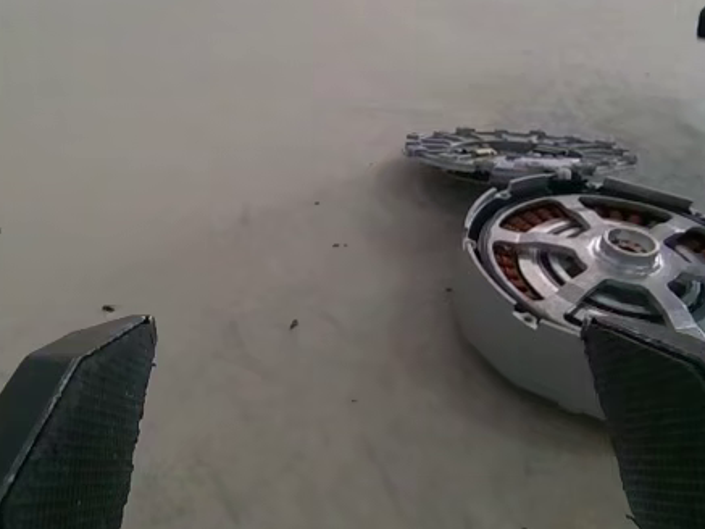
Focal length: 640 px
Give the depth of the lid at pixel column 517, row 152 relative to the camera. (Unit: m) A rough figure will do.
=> 0.25 meters
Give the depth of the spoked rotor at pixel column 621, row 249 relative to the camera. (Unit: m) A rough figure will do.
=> 0.18 meters
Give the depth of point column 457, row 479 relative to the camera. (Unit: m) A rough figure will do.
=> 0.15 meters
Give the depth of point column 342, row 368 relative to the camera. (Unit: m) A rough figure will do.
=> 0.17 meters
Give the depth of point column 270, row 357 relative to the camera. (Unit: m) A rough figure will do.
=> 0.17 meters
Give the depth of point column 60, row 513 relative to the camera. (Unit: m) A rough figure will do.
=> 0.07 meters
